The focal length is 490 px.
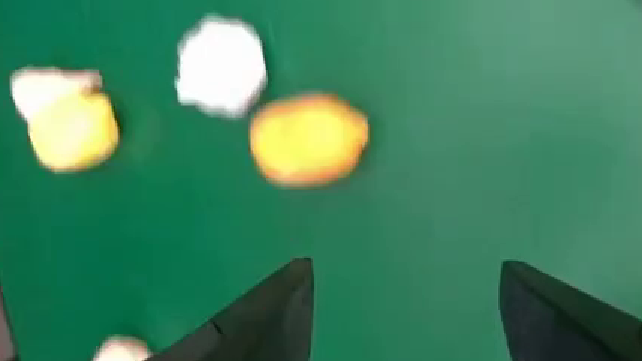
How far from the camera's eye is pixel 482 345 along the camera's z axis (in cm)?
30.7

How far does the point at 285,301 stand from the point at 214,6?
0.320m

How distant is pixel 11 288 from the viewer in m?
0.497

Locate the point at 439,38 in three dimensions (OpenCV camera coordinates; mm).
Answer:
(73, -87, 295)

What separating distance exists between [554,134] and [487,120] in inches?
1.56

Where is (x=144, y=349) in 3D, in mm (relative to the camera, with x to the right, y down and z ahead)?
(-149, 144, 419)

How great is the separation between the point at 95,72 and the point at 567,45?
355 millimetres

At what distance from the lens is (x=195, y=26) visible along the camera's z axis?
0.368 metres

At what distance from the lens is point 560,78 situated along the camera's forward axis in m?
0.269

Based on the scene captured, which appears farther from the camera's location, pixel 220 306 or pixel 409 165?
pixel 220 306

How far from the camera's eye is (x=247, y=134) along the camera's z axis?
0.361m

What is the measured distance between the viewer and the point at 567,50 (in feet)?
0.871

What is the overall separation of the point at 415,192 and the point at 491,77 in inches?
3.36

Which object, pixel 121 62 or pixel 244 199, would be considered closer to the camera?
pixel 244 199

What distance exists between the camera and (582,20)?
26.1 centimetres

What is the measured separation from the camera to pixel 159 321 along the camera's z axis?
0.422m

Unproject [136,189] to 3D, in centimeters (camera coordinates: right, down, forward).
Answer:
(-15.0, 0.8, 41.2)

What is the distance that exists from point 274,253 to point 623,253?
0.232 meters

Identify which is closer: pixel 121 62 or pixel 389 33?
pixel 389 33

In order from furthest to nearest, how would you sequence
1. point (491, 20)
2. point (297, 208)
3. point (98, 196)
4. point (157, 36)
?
point (98, 196), point (157, 36), point (297, 208), point (491, 20)

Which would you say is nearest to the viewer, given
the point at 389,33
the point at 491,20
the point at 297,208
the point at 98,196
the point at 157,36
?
the point at 491,20

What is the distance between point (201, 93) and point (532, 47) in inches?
8.43

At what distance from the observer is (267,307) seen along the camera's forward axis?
8.0 cm
